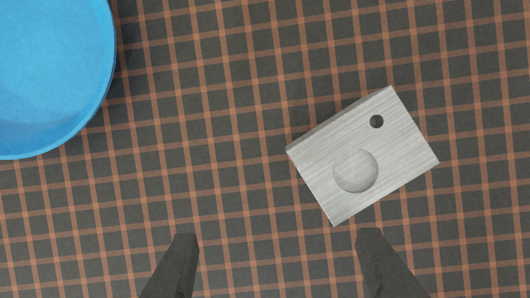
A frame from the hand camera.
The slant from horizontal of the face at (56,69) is 0°.
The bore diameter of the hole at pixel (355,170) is 0.9 inches.
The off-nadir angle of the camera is 5°.
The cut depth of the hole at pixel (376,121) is 0.5 inches.
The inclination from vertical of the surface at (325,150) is 90°.
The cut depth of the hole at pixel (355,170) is 0.2 inches.
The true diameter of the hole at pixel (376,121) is 0.3 inches.
